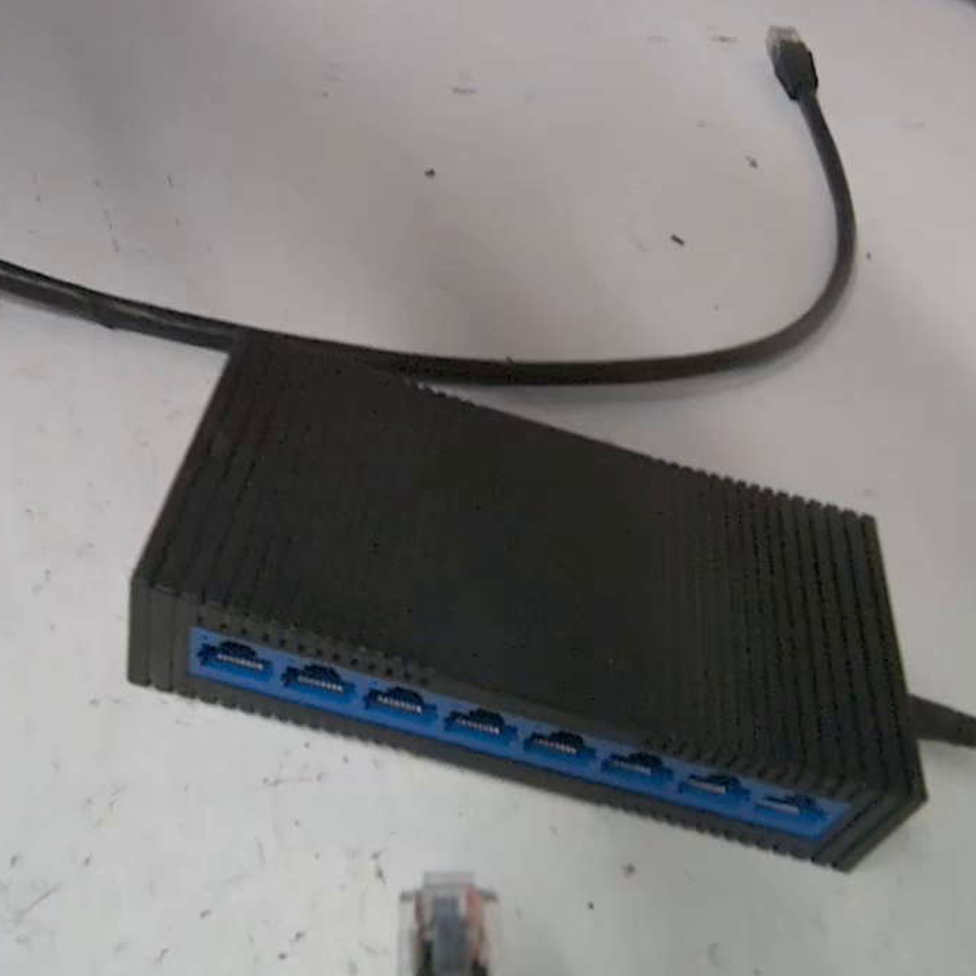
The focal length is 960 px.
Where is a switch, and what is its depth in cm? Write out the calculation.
Pixel: (528, 587)
Opposite edges: (166, 497), (907, 692)
Apparent span = sqrt((907 - 166)^2 + (692 - 497)^2) = 766 px
Physical span ≈ 13.8 cm
Depth = focal length * physical span / apparent span = 960 * 13.8 / 766 = 17.3 cm
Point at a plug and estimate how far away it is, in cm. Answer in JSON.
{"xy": [451, 927], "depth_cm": 9.9}
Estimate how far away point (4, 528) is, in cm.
18.4
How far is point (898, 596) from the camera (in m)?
0.234
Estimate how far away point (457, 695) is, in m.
0.159
